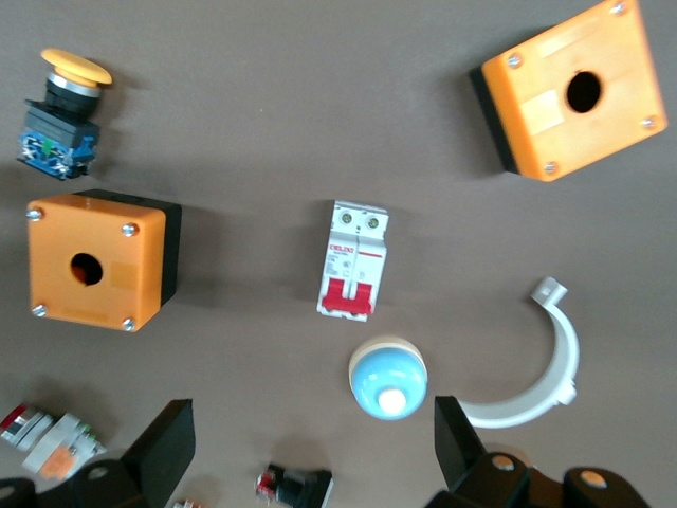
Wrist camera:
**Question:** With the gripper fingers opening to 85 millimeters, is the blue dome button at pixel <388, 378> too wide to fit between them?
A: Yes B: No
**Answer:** B

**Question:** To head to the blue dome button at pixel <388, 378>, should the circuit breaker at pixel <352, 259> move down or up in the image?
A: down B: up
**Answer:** A

